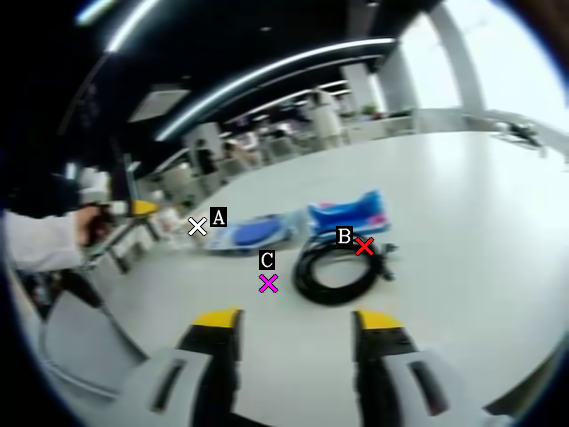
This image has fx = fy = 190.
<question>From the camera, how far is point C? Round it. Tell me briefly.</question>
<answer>That's 25 cm.</answer>
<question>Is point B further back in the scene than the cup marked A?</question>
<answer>Nope</answer>
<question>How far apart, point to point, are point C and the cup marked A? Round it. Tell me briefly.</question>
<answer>About 24 cm.</answer>
